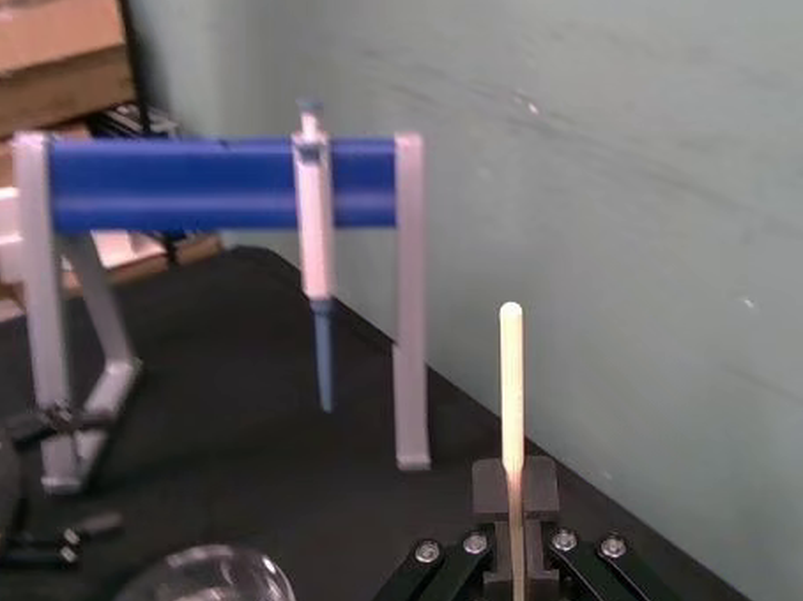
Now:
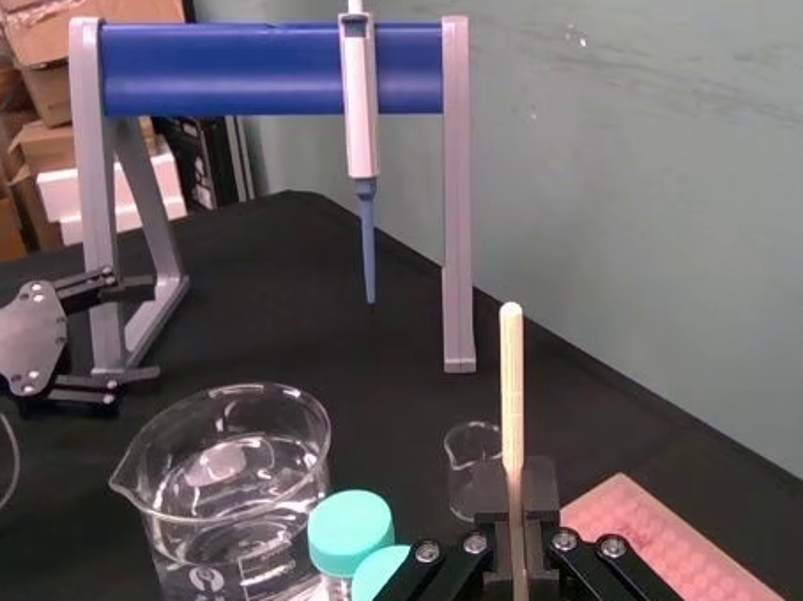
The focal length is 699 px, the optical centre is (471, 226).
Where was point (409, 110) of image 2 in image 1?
[364, 223]
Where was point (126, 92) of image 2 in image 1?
[76, 209]
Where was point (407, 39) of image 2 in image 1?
[362, 158]
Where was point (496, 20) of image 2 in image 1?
[446, 75]
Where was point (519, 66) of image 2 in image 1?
[469, 121]
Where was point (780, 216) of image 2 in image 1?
[717, 292]
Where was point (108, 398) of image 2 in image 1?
[69, 554]
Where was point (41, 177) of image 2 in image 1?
out of view
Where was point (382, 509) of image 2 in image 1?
out of view
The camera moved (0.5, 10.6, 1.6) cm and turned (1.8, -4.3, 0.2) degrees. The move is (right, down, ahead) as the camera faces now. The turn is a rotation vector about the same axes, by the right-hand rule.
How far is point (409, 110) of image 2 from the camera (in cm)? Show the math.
In image 1: (364, 223)
Lens distortion: small
Without the rotation = (364, 223) rotated by (-1.8, 4.3, -0.2) degrees = (417, 245)
Shift in y = 245 - 110 = 135 px
Pixels from centre = 245 - 226 = 19 px
Depth = (focal length * move down - pixels from centre * move ahead) / shift = (699 * 10.6 - 19 * 1.6) / 135 = (7409.4 - 30.4) / 135 = 7379 / 135 = 54.7 cm
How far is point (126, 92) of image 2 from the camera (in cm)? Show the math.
In image 1: (76, 209)
Lens distortion: small
Without the rotation = (76, 209) rotated by (-1.8, 4.3, -0.2) degrees = (143, 232)
Shift in y = 232 - 92 = 140 px
Pixels from centre = 232 - 226 = 6 px
Depth = (focal length * move down - pixels from centre * move ahead) / shift = (699 * 10.6 - 6 * 1.6) / 140 = (7409.4 - 9.6) / 140 = 7399.8 / 140 = 52.9 cm
